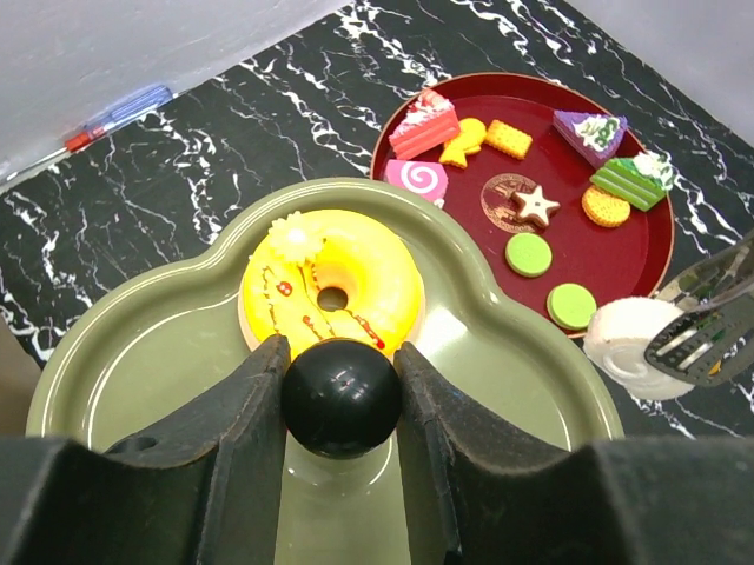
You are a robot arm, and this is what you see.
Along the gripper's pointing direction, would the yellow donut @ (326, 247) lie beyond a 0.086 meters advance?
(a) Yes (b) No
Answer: (b)
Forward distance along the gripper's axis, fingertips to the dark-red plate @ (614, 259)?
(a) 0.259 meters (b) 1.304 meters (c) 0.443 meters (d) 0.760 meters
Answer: (a)
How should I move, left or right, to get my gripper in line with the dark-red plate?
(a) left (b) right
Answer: (b)
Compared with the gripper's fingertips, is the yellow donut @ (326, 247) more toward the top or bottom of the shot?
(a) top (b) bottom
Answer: (a)
